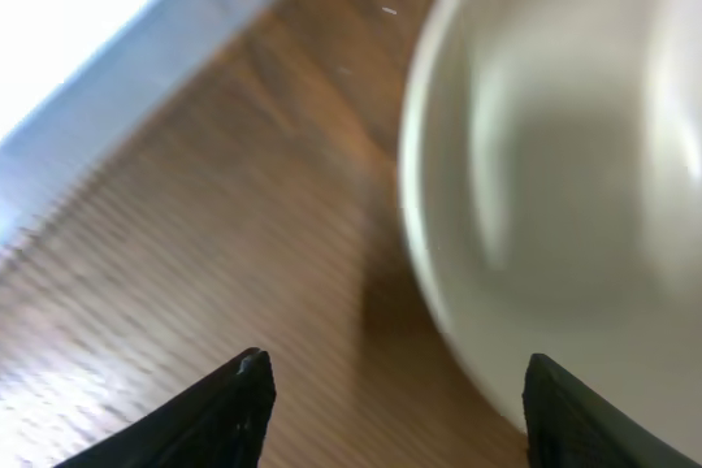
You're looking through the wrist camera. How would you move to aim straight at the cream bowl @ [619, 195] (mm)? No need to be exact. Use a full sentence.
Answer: Before approaching the cream bowl @ [619, 195], the arm must first move 98 mm to the right and 10 mm up.
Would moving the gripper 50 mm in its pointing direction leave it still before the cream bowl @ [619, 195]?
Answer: Yes.
